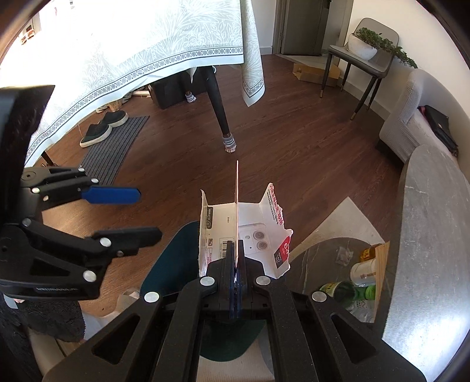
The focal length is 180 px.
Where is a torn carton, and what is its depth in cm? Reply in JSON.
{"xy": [258, 224], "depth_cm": 15.2}
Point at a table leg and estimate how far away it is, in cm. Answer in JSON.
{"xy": [208, 72], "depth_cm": 47.0}
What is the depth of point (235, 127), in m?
0.88
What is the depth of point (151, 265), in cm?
55.5
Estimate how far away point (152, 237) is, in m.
0.12
